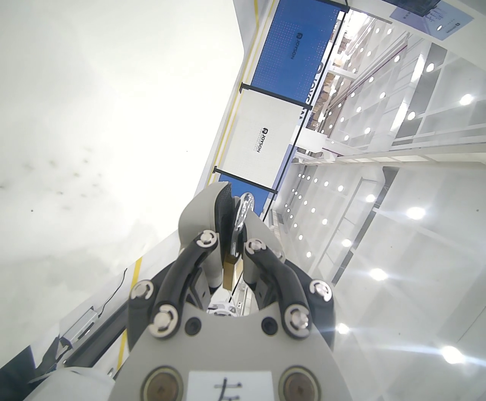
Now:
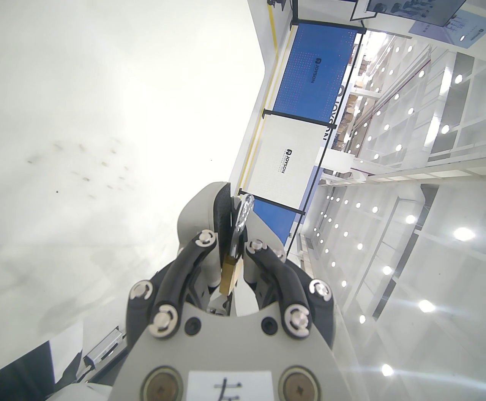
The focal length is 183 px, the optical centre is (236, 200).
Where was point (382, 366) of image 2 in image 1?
[339, 325]
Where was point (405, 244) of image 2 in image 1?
[363, 220]
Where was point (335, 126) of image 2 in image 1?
[310, 107]
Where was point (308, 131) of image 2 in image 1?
[285, 110]
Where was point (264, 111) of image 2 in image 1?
[242, 84]
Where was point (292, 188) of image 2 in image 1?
[266, 167]
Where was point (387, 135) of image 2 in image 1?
[358, 117]
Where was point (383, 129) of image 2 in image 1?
[355, 111]
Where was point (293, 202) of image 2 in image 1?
[267, 181]
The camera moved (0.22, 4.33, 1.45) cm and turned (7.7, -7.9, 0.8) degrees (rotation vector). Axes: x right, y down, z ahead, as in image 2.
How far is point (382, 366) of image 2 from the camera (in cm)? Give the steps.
In image 1: (339, 325)
Lens distortion: too large to triangulate
Depth by eye ≈ 471.1 cm
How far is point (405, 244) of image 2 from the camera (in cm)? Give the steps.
In image 1: (363, 220)
Lens distortion: too large to triangulate
Depth by eye ≈ 559.3 cm
